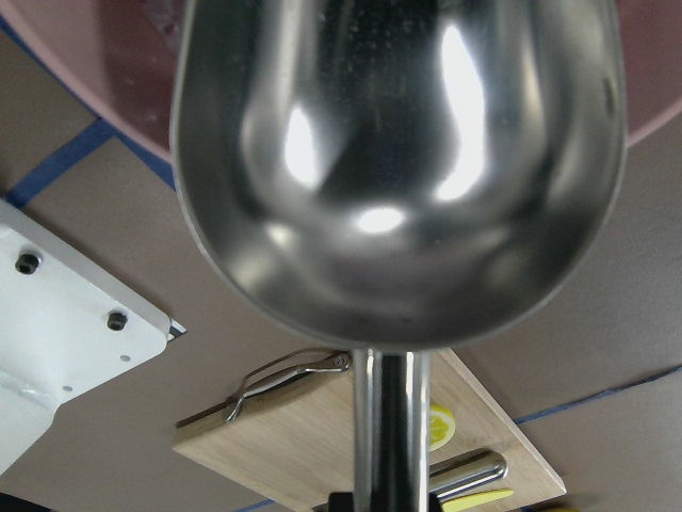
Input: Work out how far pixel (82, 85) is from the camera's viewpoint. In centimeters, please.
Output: 12.1
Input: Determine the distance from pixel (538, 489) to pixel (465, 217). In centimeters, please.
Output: 50.0
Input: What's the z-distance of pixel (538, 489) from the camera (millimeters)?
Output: 504
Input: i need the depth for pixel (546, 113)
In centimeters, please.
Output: 10.4
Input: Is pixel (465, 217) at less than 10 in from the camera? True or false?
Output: true
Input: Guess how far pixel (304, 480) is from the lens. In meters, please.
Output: 0.458
